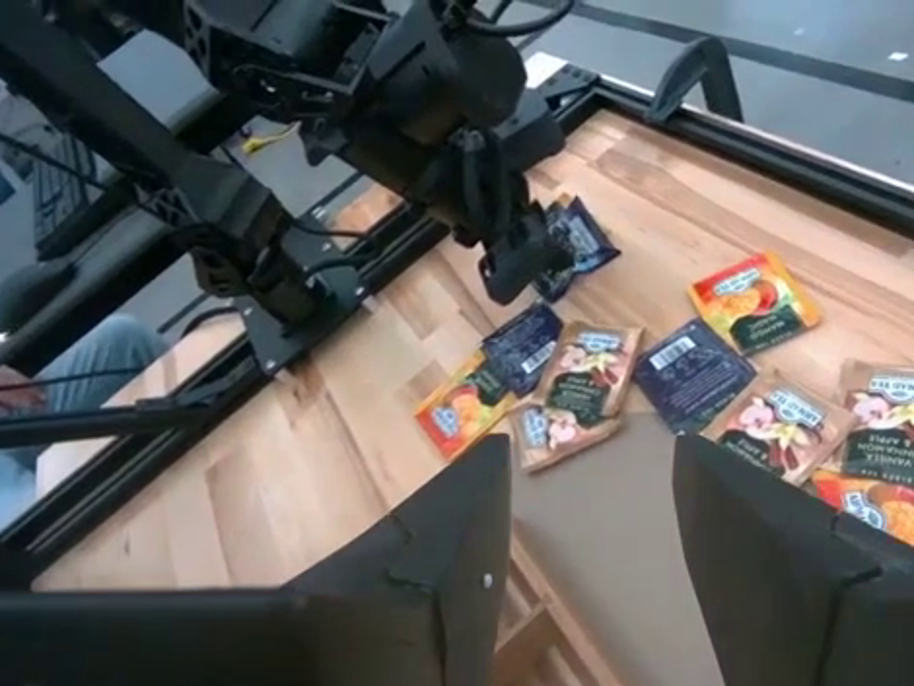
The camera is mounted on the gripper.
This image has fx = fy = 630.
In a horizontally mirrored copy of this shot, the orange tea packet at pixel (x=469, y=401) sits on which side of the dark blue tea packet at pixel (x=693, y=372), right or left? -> right
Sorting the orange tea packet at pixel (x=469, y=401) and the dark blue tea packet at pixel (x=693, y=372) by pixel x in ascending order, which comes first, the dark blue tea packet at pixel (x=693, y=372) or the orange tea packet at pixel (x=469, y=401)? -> the orange tea packet
